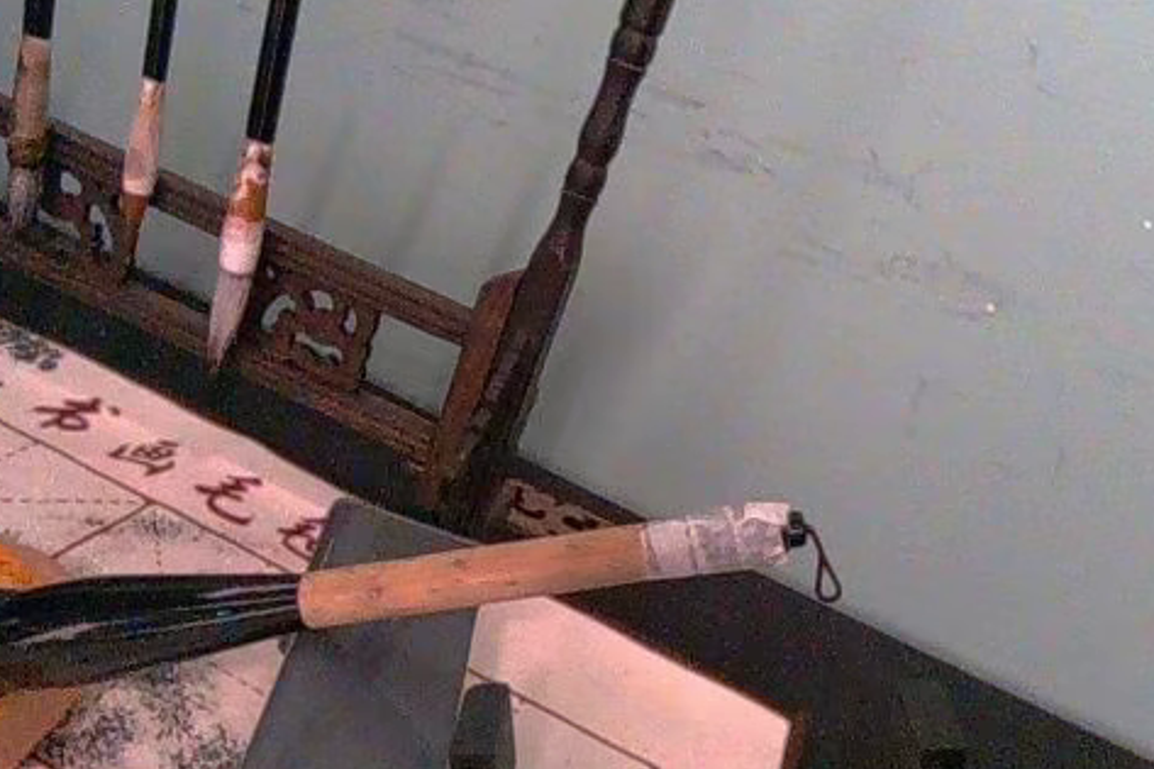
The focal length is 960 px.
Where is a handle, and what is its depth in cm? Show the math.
Position in the image: (740, 535)
Edges: (297, 601), (788, 530)
Size in the image = sqrt((788 - 297)^2 + (601 - 530)^2) = 496 px
Actual size ≈ 11.2 cm
Depth = focal length * actual size / size in the image = 960 * 11.2 / 496 = 21.7 cm
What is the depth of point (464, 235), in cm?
43.5
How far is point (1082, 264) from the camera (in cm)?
36.7
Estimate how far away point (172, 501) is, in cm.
34.3
